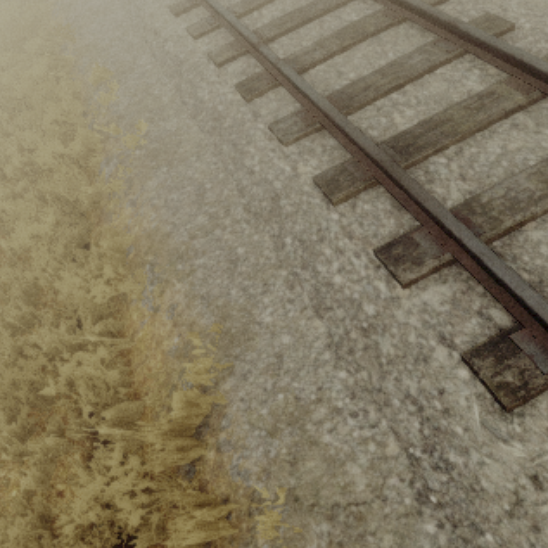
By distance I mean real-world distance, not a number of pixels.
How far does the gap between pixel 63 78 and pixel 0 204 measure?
2.48m

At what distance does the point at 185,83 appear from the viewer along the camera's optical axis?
6.55 metres

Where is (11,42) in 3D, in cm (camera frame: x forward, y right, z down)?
(981, -497, -440)

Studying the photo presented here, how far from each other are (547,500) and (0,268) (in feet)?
17.7

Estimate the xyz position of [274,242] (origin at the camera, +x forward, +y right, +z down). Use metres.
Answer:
(4.59, -0.01, -0.28)

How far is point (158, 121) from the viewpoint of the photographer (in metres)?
6.31

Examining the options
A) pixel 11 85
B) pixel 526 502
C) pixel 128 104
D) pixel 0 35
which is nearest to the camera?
pixel 526 502

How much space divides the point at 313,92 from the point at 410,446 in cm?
327

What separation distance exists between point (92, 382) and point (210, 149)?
2.61 m

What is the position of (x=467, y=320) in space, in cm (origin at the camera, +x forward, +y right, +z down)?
(354, 118, 27)

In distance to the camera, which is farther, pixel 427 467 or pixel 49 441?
pixel 49 441

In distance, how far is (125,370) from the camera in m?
4.78

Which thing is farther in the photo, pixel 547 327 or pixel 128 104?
pixel 128 104

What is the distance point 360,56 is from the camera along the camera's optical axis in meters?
5.71

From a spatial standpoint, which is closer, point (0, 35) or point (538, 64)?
point (538, 64)

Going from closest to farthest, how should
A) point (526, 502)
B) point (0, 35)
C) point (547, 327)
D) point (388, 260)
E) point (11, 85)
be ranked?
point (526, 502)
point (547, 327)
point (388, 260)
point (11, 85)
point (0, 35)

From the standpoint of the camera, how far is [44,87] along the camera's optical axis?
7.59 m

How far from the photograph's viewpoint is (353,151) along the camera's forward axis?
468 cm

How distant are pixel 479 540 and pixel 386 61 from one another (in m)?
4.33

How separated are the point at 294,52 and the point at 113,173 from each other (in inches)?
97.3

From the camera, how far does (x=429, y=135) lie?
457 centimetres

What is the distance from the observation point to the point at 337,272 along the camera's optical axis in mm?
4067

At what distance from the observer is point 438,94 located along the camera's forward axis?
496 cm
